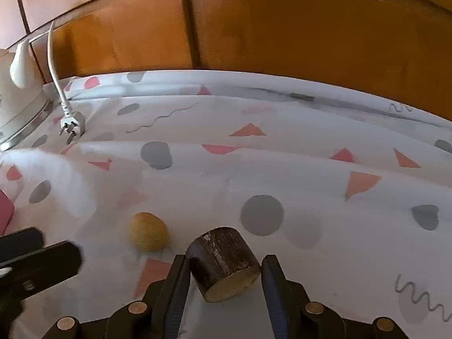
(1) How much is the distance from the dark cut cylinder at (225, 265) to the tan round fruit at (147, 231)?
A. 6.3 cm B. 3.3 cm
Solution: A. 6.3 cm
(2) Tell me how wide the dark cut cylinder at (225, 265) is.
A. 6.1 cm B. 3.1 cm
Solution: B. 3.1 cm
(3) For the tan round fruit at (147, 231) and the dark cut cylinder at (225, 265), whose distance to the camera is larger?
A. the dark cut cylinder B. the tan round fruit
Solution: B. the tan round fruit
